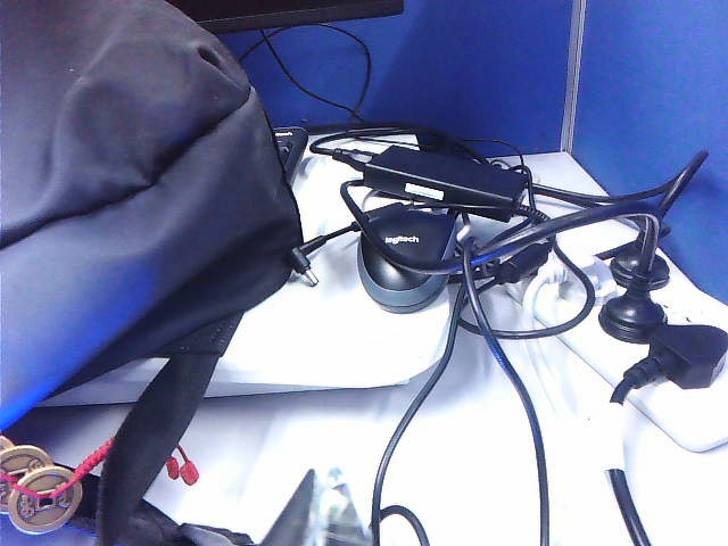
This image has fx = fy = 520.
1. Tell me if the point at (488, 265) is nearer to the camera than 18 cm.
No
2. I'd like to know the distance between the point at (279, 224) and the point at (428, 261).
8.4 cm
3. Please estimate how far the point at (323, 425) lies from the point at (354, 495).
4.9 cm
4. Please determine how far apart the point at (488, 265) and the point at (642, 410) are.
12.4 cm
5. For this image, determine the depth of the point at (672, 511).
23.3 cm
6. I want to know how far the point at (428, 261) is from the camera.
28.3 cm
